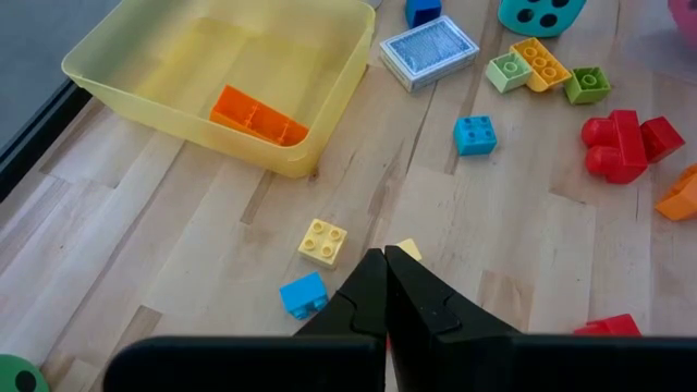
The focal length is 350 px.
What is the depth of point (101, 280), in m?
0.304
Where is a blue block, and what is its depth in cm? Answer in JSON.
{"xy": [303, 294], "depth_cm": 26.4}
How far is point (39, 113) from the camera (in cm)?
36.3
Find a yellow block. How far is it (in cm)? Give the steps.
Position in the image: (325, 240)
Edge pixels: (314, 261), (330, 223)
Size in the image = sqrt((330 - 314)^2 + (261 - 223)^2) = 41 px
Physical size ≈ 3.5 cm
Distance from the camera = focal length * physical size / size in the image = 350 * 3.5 / 41 = 29.9 cm
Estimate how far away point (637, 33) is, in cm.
41.5
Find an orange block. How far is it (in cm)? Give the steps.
Position in the image: (256, 114)
Edge pixels: (252, 135), (267, 106)
Size in the image = sqrt((267 - 252)^2 + (135 - 106)^2) = 33 px
Physical size ≈ 3.1 cm
Distance from the camera = focal length * physical size / size in the image = 350 * 3.1 / 33 = 32.9 cm
